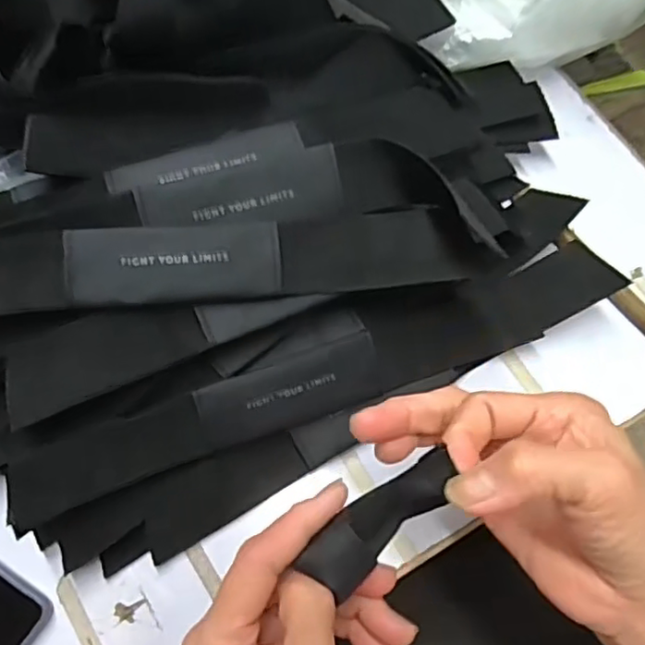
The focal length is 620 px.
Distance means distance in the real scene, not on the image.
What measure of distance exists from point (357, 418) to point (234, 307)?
0.09 m

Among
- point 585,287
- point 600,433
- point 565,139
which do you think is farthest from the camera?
point 565,139

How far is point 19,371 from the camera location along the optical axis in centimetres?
27.9

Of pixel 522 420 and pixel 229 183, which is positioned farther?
pixel 229 183

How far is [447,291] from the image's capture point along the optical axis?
38.5 centimetres

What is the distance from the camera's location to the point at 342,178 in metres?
0.33

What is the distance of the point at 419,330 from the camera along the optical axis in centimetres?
37.6

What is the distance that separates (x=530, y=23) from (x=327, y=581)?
0.35 metres

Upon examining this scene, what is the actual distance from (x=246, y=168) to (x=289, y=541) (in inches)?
7.61

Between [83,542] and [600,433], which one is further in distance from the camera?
[83,542]

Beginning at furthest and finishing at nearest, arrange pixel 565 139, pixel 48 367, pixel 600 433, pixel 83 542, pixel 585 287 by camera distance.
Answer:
pixel 565 139 → pixel 585 287 → pixel 83 542 → pixel 48 367 → pixel 600 433

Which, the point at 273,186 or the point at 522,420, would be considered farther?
the point at 273,186

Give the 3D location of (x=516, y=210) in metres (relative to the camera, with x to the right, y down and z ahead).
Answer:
(0.121, -0.069, 0.410)

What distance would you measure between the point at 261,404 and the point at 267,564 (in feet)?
0.39

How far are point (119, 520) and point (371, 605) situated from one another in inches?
5.87

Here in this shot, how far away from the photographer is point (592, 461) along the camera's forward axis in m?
0.22

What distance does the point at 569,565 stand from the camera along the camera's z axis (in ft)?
0.82

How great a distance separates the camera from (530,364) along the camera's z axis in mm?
1106

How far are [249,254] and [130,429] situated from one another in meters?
0.11

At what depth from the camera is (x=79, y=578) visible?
0.32m

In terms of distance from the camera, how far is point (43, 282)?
0.958 ft

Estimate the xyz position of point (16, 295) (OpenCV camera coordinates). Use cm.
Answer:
(-15.1, -1.3, 29.3)

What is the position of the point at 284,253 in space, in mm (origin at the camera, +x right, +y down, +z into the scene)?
(-21, -34, 319)
